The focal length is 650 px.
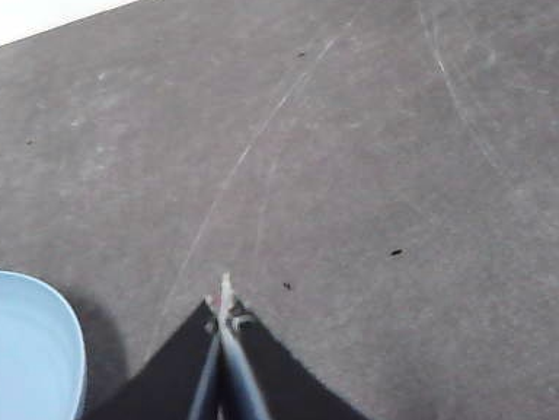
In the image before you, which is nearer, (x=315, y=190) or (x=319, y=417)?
(x=319, y=417)

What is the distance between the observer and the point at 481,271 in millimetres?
292

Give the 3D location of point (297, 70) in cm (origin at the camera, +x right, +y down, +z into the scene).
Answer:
(1.4, -10.4, 49.0)

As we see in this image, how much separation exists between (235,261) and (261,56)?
0.806 ft

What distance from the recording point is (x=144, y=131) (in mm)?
472

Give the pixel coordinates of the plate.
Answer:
[22,343]

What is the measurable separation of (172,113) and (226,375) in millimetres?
396

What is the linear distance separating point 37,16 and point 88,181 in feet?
1.284

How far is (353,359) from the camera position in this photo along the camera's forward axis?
10.64 inches

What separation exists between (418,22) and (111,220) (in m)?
0.278

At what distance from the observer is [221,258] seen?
33.9 cm

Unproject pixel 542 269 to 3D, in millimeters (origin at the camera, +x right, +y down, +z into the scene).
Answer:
(109, 24, 286)

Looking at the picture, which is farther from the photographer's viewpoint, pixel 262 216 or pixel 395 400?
pixel 262 216

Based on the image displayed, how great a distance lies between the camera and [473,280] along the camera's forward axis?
0.289 metres

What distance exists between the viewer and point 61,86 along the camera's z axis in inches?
23.04

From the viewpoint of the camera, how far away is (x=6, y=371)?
1.005 ft

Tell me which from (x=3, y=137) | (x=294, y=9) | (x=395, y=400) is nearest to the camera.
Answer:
(x=395, y=400)

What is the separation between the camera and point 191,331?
11.1 cm
